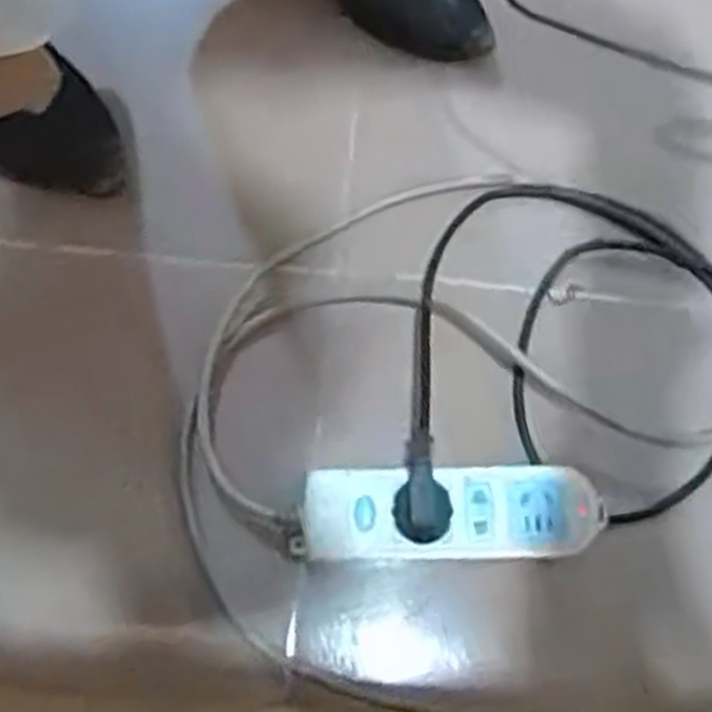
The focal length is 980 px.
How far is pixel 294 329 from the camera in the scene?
628 millimetres

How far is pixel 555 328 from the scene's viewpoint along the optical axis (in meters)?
0.622

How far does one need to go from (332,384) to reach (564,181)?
208 mm

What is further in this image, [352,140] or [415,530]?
[352,140]

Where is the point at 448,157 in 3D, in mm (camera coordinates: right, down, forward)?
(63, -134, 656)

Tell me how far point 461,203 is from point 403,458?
0.174 metres

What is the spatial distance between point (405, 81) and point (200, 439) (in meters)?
0.283

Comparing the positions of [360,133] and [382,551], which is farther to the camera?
[360,133]

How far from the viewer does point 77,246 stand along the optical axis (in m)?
0.669

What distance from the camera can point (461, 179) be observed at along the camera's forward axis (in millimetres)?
650

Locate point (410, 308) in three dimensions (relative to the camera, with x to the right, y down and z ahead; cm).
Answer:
(3.5, -3.1, 63.4)

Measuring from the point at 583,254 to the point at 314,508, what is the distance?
240 millimetres

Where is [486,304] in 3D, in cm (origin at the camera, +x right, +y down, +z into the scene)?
(8.2, -3.2, 60.9)

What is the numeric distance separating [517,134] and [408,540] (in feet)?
0.930

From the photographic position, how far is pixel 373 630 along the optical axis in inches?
22.61

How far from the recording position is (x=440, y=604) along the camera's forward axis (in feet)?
1.898

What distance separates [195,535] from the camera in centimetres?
59.1

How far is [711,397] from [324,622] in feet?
0.903

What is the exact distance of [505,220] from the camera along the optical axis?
628 millimetres

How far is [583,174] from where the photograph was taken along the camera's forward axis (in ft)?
2.141

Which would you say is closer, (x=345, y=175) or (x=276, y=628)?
(x=276, y=628)
